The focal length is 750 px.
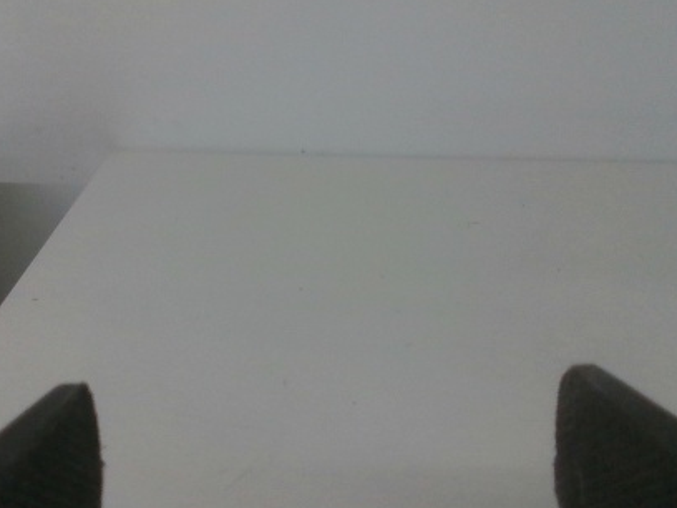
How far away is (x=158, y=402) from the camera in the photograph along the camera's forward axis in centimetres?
36.8

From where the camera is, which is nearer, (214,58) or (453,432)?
(453,432)

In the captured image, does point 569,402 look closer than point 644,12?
Yes

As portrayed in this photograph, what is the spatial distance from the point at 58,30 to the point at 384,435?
0.418 meters

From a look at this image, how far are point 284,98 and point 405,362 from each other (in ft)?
0.938

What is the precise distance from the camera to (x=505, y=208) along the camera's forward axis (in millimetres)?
560

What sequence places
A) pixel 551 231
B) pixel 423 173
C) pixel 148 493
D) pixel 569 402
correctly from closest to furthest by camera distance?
pixel 569 402 < pixel 148 493 < pixel 551 231 < pixel 423 173

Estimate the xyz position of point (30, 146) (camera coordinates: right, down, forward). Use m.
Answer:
(-0.260, -0.091, 0.626)

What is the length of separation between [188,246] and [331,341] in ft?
0.458

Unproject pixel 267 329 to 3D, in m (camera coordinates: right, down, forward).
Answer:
(-0.039, 0.042, 0.420)

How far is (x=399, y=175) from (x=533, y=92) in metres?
0.124

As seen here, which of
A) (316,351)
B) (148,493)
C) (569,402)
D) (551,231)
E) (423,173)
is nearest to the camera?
(569,402)

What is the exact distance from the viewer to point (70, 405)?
0.104 meters

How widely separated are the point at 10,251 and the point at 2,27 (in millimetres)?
204

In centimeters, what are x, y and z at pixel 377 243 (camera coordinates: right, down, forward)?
(2.6, -0.7, 50.9)

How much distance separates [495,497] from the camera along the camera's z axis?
0.322 meters

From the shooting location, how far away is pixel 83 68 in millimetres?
592

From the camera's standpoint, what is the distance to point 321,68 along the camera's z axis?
59.1cm

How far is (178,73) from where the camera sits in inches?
23.37

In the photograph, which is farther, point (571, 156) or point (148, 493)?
point (571, 156)

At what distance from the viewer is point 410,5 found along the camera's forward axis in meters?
0.568

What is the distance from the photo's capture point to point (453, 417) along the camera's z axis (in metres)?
0.363

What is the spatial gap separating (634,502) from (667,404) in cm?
30.5
